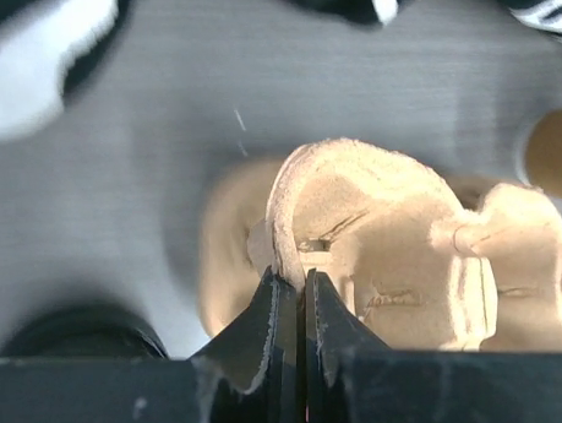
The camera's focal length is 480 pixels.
(1) Which object has the greater depth, the surface at [10, 26] or the surface at [329, 80]? Answer in a sentence.
Solution: Between the surface at [10, 26] and the surface at [329, 80], the object deeper in the scene is the surface at [329, 80].
(2) Work out how far the surface at [147, 307] is from the camera's viewpoint. I need it in m. A rough figure will do. Answer in a sentence.
Solution: In camera coordinates, the surface at [147, 307] has a depth of 0.28 m.
(3) How much extra distance from the camera does the surface at [310, 3] have compared with the surface at [391, 193] in m? A rough figure will do. Answer in a sentence.
Solution: Relative to the surface at [391, 193], the surface at [310, 3] is further back by 0.08 m.
(4) please estimate depth for the surface at [192, 258]
I need it in m. A rough figure will do. Answer in a sentence.
Solution: The range from the camera to the surface at [192, 258] is 0.29 m.
(5) In this picture, how far from the camera is the surface at [154, 296] in m? A rough figure will do. Answer in a sentence.
Solution: The camera is separated from the surface at [154, 296] by 0.28 m.
(6) How much is the distance from the surface at [192, 258] to the surface at [154, 296] in m? A rough figure will do. Answer in a sentence.
Solution: Between the surface at [192, 258] and the surface at [154, 296], the distance is 0.03 m.
(7) Can you estimate how far the surface at [329, 80] is from the surface at [310, 3] in m? A rough figure will do. Answer in a sentence.
Solution: The segment joining the surface at [310, 3] and the surface at [329, 80] has a length of 0.06 m.
